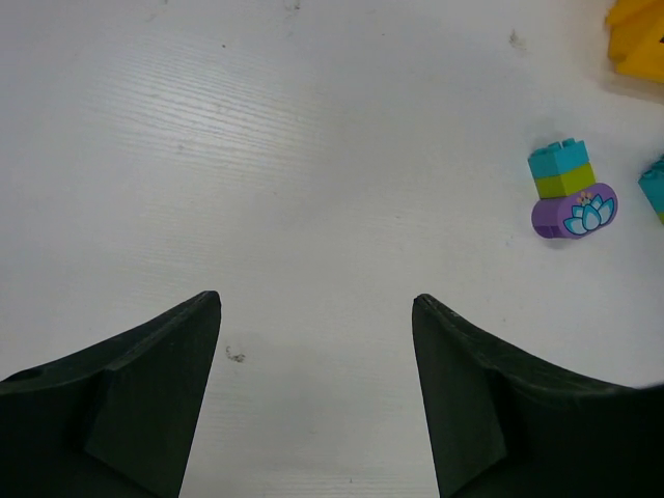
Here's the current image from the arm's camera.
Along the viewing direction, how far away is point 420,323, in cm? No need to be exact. 13cm
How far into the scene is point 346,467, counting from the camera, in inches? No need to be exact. 13in
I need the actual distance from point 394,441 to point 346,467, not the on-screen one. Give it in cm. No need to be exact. 5cm
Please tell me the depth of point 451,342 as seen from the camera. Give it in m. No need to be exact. 0.10m
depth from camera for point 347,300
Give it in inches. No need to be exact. 13in
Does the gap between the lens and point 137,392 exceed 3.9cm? yes
